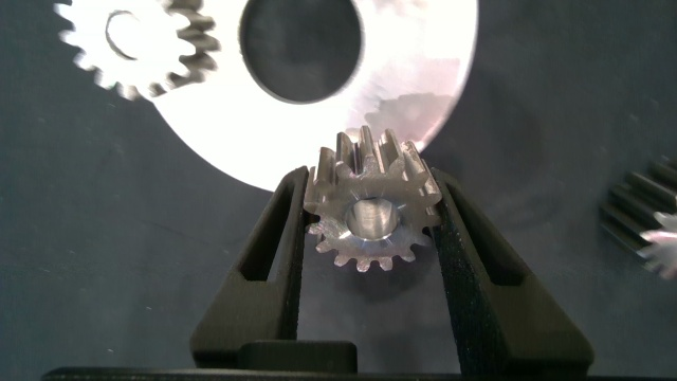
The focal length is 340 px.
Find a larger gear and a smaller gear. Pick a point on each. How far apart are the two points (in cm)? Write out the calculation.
Larger gear: at (372, 191), depth ≈ 10.0 cm
Smaller gear: at (144, 42), depth ≈ 11.4 cm
Offset in the image plane ≈ 9.0 cm
Depth offset = 11.4 − 10.0 = 1.4 cm
Distance = √(offset in the image plane² + depth offset²) = √(9.0² + 1.4²) = 9.1 cm
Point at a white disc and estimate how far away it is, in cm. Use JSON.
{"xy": [257, 133], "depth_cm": 15.6}
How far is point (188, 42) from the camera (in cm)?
11.5
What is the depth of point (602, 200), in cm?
17.6
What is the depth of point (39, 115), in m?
0.157
